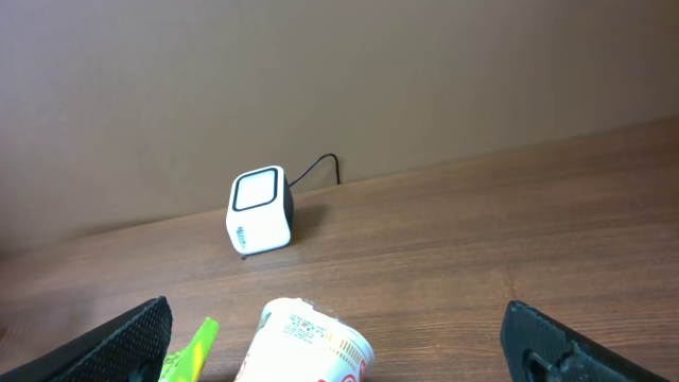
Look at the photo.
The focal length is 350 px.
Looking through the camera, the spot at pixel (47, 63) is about 24.3 inches away.
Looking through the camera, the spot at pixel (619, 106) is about 21.0 inches away.
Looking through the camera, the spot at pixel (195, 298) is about 17.7 inches away.
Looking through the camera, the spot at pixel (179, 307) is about 17.4 inches away.
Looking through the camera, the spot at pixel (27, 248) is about 32.6 inches away.
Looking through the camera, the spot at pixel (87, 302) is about 20.4 inches away.
